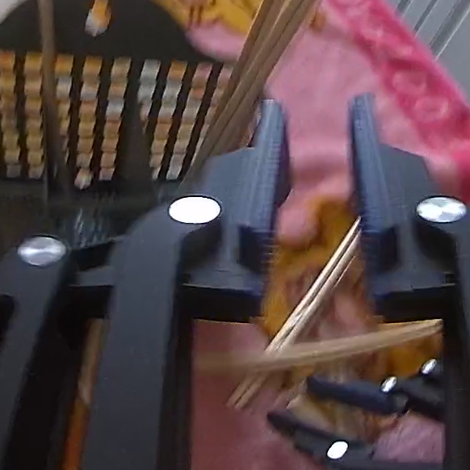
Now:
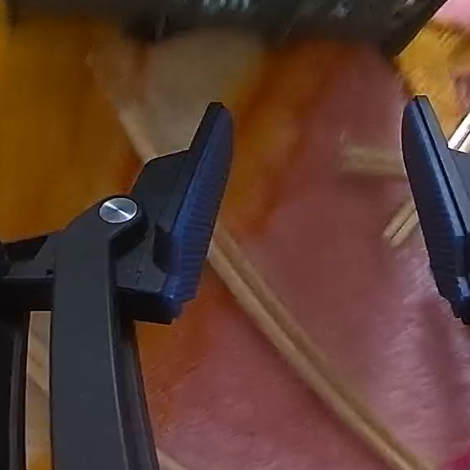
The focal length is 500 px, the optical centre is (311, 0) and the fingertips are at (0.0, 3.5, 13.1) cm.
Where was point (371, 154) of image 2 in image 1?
[214, 357]
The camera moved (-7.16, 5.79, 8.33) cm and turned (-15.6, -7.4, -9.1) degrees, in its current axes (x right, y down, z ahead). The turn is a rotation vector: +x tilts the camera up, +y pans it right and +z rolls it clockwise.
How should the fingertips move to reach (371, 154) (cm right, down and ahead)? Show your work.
Match in image 1: (214, 357)
Lens distortion: too large to triangulate
Depth ~ 19.6 cm
Right of the camera ~ 2.5 cm
Down from the camera ~ 6.3 cm
From the fingertips = (right, down, depth) - fingertips = (2.5, 6.3, 19.6) - (0.0, 3.5, 13.1) = (2.5, 2.8, 6.5) cm
If I closed now, would that point be between the fingertips? no
